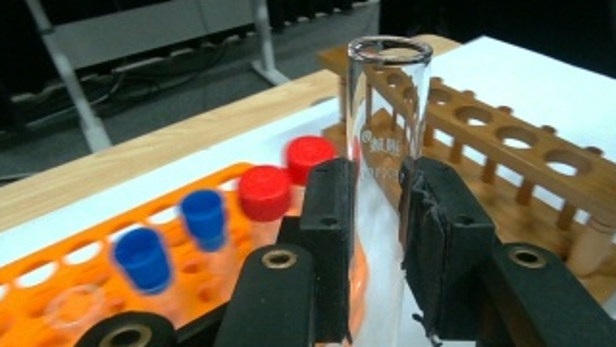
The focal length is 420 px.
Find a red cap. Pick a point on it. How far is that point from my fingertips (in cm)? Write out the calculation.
Where the fingertips would meet: pixel (374, 207), depth ≈ 11.4 cm
Red cap: pixel (262, 189), depth ≈ 14.8 cm
Ahead = object depth − fingertip depth = 14.8 − 11.4 = 3.4 cm
Right of the fingertips ≈ -3.6 cm
Down from the fingertips ≈ -0.4 cm
Total distance = √(ahead² + right² + down²) = √(3.4² + (-3.6)² + (-0.4)²) = 5.0 cm
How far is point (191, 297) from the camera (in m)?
0.20
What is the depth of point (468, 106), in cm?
25.3
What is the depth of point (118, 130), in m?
1.59
